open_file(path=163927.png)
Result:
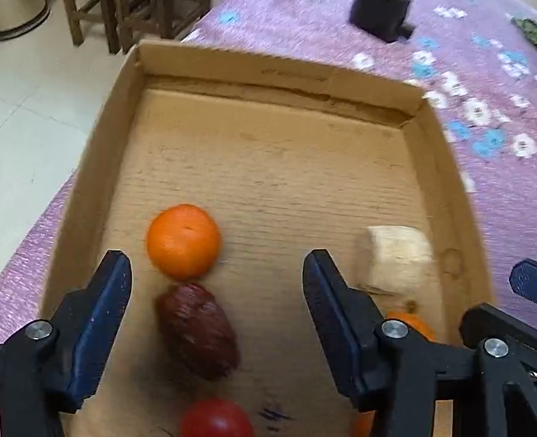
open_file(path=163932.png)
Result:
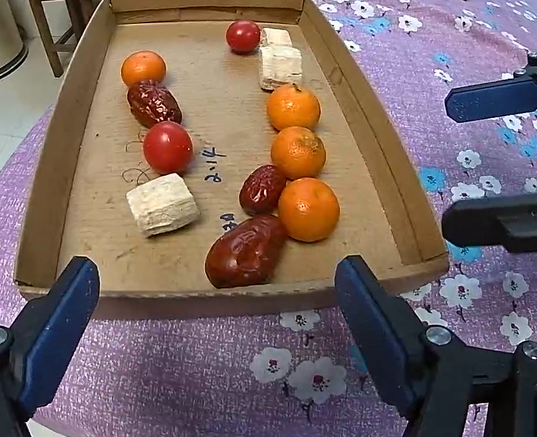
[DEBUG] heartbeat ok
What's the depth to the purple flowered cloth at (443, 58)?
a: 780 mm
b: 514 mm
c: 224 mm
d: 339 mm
d

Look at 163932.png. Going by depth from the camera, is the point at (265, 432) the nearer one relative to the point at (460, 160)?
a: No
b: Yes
b

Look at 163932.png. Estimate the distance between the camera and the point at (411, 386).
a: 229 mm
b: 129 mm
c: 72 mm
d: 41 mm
c

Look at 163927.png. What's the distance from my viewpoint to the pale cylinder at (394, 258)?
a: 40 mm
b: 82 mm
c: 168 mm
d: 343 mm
c

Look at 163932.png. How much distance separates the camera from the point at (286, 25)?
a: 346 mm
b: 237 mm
a

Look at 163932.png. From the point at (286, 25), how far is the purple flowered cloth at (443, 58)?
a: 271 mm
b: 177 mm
b

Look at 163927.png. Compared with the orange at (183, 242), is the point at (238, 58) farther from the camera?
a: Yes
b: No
a

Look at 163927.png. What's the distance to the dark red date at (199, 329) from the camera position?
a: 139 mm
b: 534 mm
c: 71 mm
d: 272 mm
a

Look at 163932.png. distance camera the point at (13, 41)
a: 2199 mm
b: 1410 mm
b

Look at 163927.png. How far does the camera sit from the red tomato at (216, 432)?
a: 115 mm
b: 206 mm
a

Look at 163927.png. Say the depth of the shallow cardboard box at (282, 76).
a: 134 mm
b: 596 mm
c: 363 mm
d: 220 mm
d

